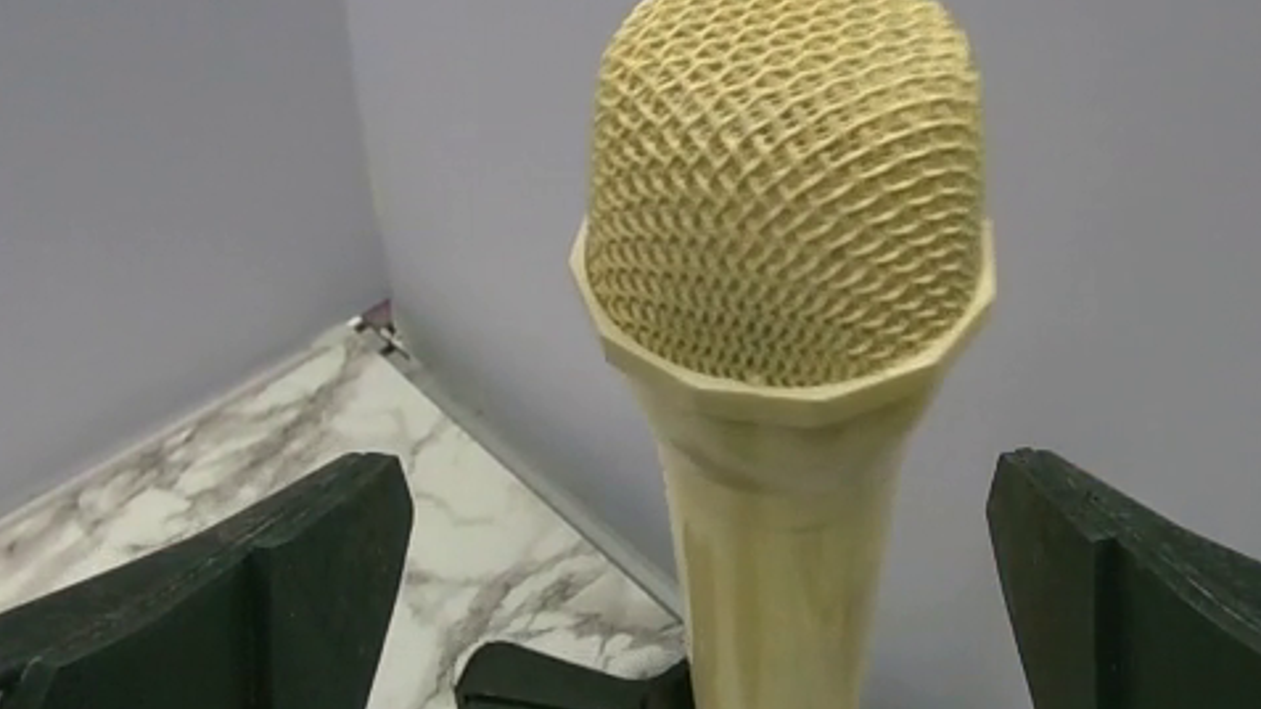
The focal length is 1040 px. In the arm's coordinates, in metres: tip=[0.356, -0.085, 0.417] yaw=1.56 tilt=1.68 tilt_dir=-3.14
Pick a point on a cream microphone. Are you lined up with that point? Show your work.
Cream microphone: pixel (781, 250)
Spot straight below the gripper: (696, 478)
Error right in the picture ≈ 0.005 m
Error up in the picture ≈ -0.014 m (measured in the arm's xy plane; from this camera angle, the point appears above the landing spot)
Picture right, in the arm's axes = (cos(yaw), sin(yaw)) = (cos(1.56), sin(1.56)) = (0.011, 1.000)
Picture up, in the arm's axes = (-sin(yaw), cos(yaw)) = (-1.000, 0.011)
Move = error right × picture right + error up × picture up = 0.005 × (0.011, 1.000) + (-0.014) × (-1.000, 0.011) = (0.014, 0.005) m
New position = tip + move = (0.356, -0.085) + (0.014, 0.005) = (0.370, -0.080) m
Distance to move = √(0.014² + 0.005²) = 0.015 m
Lined up (within 0.02 m)? 0.015 < 0.02, so yes
